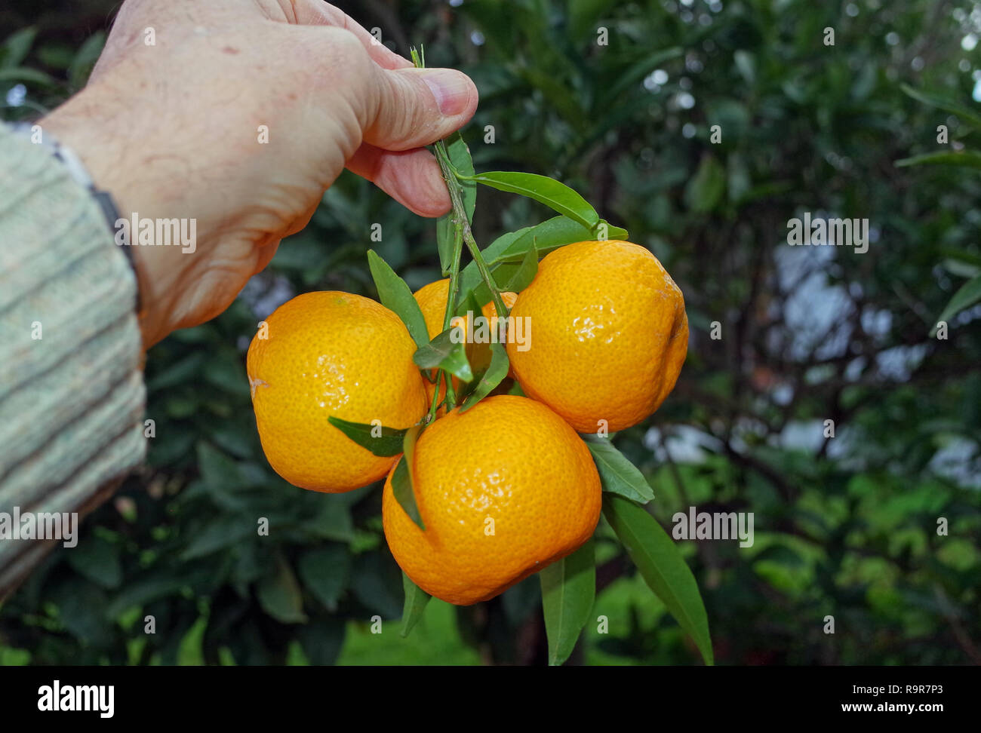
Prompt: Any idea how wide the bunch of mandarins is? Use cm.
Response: About 12.4 cm.

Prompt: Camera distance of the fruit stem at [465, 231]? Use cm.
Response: About 35.5 cm.

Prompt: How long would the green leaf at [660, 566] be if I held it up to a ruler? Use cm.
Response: About 6.0 cm.

